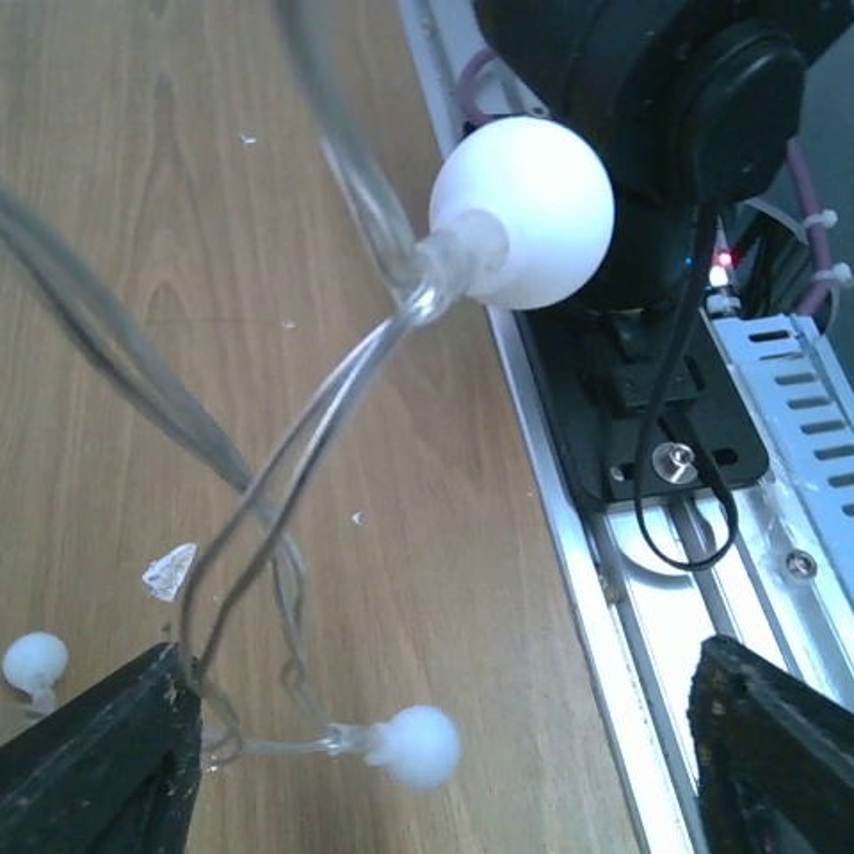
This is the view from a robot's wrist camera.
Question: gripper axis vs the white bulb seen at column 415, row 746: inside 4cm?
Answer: Nope.

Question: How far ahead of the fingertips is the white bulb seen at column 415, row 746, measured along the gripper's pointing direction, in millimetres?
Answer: The white bulb seen at column 415, row 746: 67mm.

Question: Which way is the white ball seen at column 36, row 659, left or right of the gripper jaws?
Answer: Left, I think.

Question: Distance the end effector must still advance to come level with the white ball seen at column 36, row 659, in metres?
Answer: 0.081m more.

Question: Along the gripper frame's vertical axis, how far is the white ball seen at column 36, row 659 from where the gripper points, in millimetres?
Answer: It's 72mm down.

